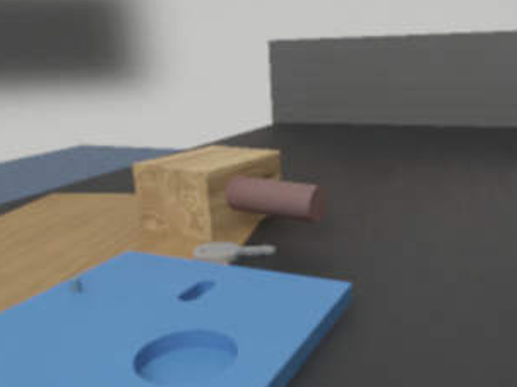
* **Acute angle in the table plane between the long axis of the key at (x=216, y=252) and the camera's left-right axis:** 1 deg
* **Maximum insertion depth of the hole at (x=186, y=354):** 0.3 inches
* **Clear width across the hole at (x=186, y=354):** 1.5 inches
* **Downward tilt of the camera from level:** 14 deg
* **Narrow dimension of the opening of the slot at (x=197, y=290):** 0.4 inches
